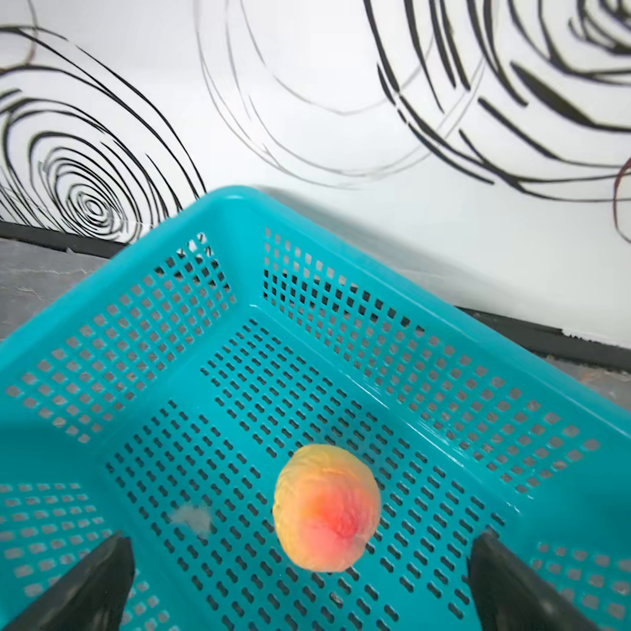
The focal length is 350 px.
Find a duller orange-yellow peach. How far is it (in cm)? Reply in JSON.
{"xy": [326, 509], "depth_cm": 19.5}
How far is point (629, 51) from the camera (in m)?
0.205
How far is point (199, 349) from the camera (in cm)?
32.4
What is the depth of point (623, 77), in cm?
21.5
